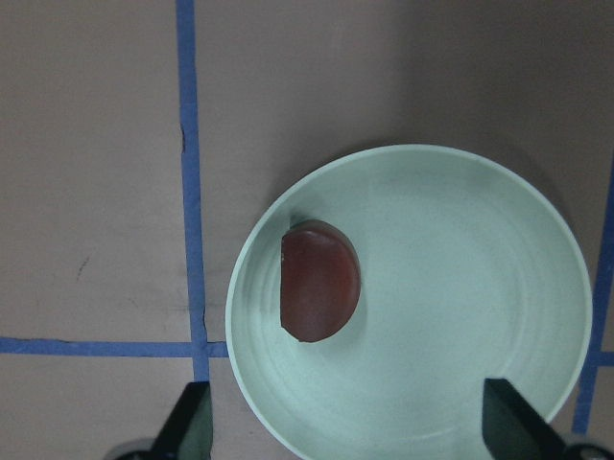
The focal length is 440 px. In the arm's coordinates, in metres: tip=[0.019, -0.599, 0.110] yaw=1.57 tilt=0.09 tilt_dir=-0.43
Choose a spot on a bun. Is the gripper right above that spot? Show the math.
Bun: at (318, 280)
Where the gripper would land: (339, 316)
Gap right in the picture ≈ -0.010 m
Gap up in the picture ≈ 0.019 m
Picture right, in the arm's axes = (cos(yaw), sin(yaw)) = (cos(1.57), sin(1.57)) = (0.001, 1.000)
Picture up, in the arm's axes = (-sin(yaw), cos(yaw)) = (-1.000, 0.001)
Move = gap right · picture right + gap up · picture up = -0.010 · (0.001, 1.000) + 0.019 · (-1.000, 0.001) = (-0.019, -0.010) m
Goal = tip + move = (0.019, -0.599) + (-0.019, -0.010) = (0.000, -0.609) m
Length of the move = √((-0.019)² + (-0.010)²) = 0.021 m
Lined up (within 0.02 m)? 0.021 ≥ 0.02, so no
